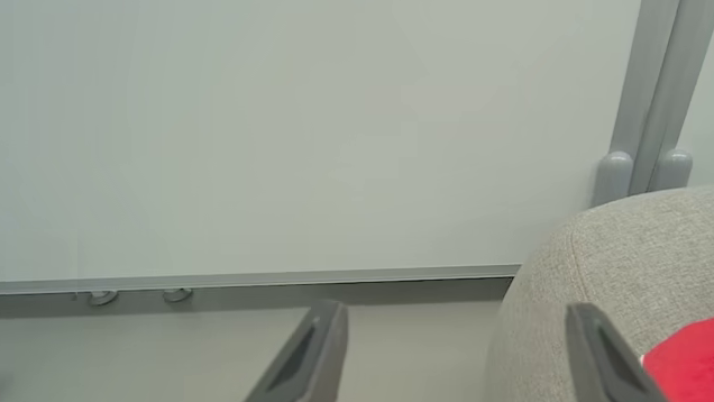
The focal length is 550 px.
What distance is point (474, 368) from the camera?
633mm

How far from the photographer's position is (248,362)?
68.2cm

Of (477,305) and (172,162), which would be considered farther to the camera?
(477,305)

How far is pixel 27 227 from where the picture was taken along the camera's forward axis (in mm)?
681

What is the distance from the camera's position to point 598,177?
0.599 m

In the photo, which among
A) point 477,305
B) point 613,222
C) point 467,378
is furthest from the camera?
point 477,305

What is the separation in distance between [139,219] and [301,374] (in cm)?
62.6

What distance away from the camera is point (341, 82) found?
1.869 ft

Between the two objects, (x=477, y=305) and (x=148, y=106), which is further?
(x=477, y=305)

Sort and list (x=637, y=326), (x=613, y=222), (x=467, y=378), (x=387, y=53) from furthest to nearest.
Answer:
(x=467, y=378) > (x=387, y=53) > (x=613, y=222) > (x=637, y=326)

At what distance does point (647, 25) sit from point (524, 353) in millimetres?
384

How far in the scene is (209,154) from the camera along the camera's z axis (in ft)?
2.030

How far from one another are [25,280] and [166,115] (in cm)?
31.1

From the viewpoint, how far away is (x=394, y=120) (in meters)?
0.586

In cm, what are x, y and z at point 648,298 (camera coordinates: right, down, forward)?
(14.5, 4.8, 25.5)

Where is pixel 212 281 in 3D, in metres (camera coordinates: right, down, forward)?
(-0.178, 0.103, 0.714)

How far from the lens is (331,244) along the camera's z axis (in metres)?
0.673

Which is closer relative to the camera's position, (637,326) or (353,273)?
(637,326)

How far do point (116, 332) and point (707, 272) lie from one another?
27.85 inches

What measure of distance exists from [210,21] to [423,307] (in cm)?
41.8

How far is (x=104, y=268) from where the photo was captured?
2.326 ft

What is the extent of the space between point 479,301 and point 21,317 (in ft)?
2.043

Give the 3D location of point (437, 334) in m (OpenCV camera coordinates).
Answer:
(0.103, 0.171, 0.688)
